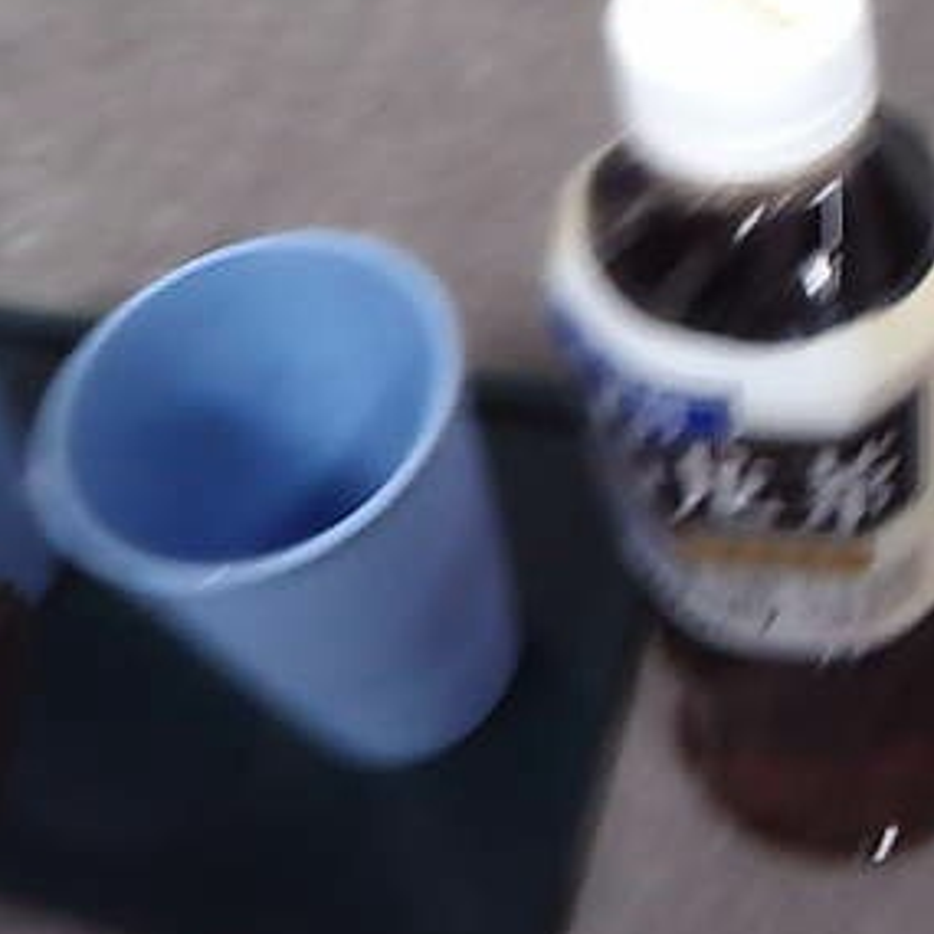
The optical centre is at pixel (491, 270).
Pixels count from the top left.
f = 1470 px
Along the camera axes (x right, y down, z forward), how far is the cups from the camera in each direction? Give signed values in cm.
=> (-5.1, 4.7, 34.2)
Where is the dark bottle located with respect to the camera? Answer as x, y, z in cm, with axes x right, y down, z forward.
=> (3.6, 1.8, 18.9)
